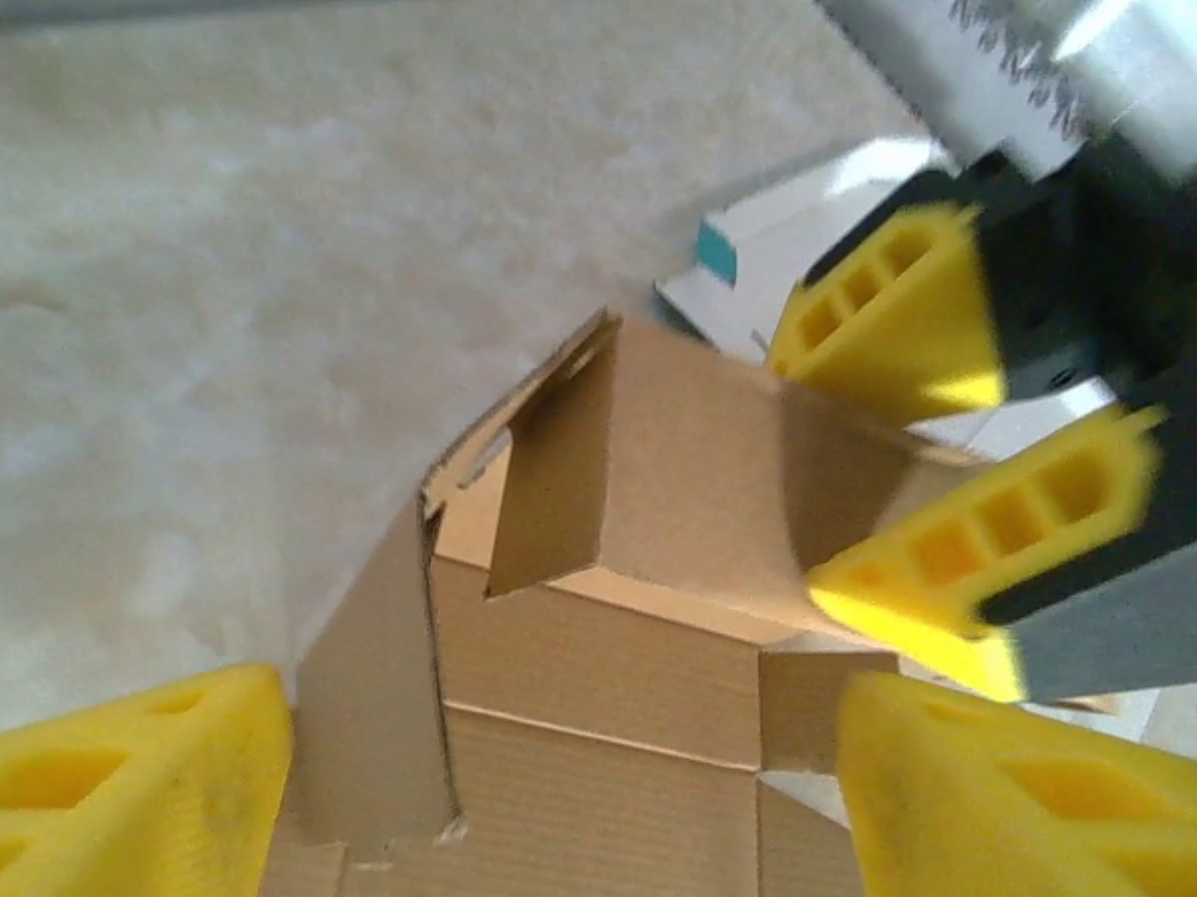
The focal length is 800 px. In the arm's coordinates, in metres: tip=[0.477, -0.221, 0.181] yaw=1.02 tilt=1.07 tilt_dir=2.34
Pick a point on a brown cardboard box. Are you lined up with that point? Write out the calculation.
Brown cardboard box: pixel (616, 694)
Where the gripper would land if lowered straight down: (315, 822)
Offset right in the picture ≈ 0.099 m
Offset up in the picture ≈ 0.047 m
Picture right, in the arm's axes = (cos(yaw), sin(yaw)) = (cos(1.02), sin(1.02)) = (0.523, 0.852)
Picture up, in the arm's axes = (-sin(yaw), cos(yaw)) = (-0.852, 0.523)
Move = offset right × picture right + offset up × picture up = 0.099 × (0.523, 0.852) + 0.047 × (-0.852, 0.523) = (0.012, 0.109) m
Target = tip + move = (0.477, -0.221) + (0.012, 0.109) = (0.489, -0.112) m
Length of the move = √(0.012² + 0.109²) = 0.110 m
Lined up (within 0.02 m)? 0.110 ≥ 0.02, so no
